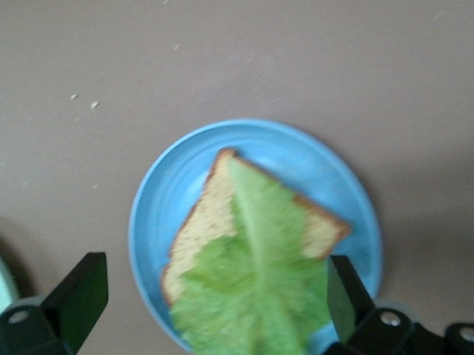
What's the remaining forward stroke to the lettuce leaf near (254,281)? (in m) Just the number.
0.097
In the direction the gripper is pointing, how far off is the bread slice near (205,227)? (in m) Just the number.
0.130
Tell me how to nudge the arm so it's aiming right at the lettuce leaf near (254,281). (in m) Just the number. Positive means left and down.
[-0.017, +0.062]
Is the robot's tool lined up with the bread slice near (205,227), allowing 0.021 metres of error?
No
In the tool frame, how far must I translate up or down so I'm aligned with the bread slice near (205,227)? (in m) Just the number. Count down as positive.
+0.035
